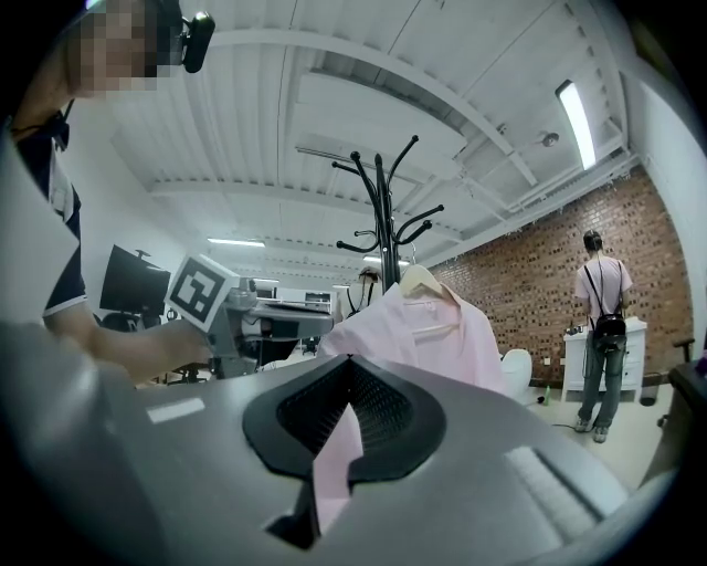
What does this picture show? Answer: A wide-angle view from a gripper shows a workspace with clothing hanging on a black rack, a person close by on the left, and another person standing near a brick wall.
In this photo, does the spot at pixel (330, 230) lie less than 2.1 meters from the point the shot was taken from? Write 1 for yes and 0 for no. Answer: 0
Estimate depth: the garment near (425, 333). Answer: approx. 0.32 meters
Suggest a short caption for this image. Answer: Gripper's view of a coat rack indoors
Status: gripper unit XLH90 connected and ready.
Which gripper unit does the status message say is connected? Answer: The connected gripper unit is XLH90.
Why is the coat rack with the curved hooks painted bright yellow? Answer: The coat rack isn't yellow; it is black.
